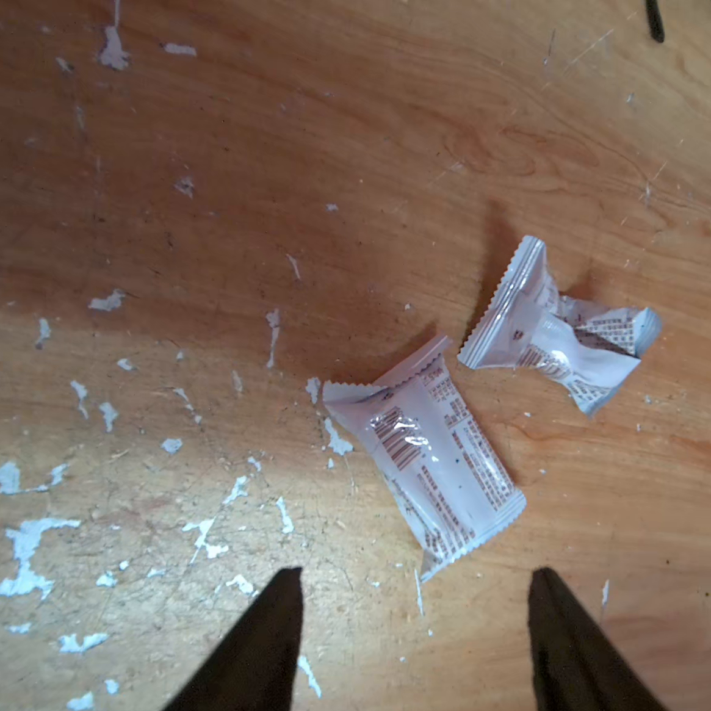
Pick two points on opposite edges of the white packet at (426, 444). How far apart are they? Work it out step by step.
True span ~ 7.6 cm
Opposite edges: (387, 373), (482, 544)
Span in the image = sqrt((482 - 387)**2 + (544 - 373)**2) = 196 px
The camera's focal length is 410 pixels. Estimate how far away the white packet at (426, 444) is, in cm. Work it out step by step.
Distance from the camera = focal length * true span / span in the image = 410 * 7.6 / 196 = 15.9 cm
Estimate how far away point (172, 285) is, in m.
0.141
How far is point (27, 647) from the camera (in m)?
0.133
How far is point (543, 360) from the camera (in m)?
0.160
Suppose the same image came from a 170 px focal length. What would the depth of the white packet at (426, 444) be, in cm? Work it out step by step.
Distance from the camera = focal length * true span / span in the image = 170 * 7.6 / 196 = 6.6 cm
